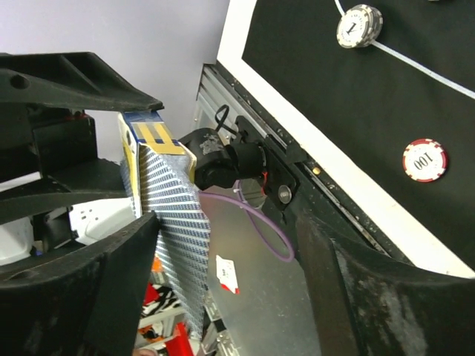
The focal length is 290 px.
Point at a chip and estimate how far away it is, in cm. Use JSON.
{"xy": [424, 157], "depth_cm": 28.0}
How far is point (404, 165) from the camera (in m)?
0.298
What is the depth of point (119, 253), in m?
0.101
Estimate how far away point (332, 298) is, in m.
0.097
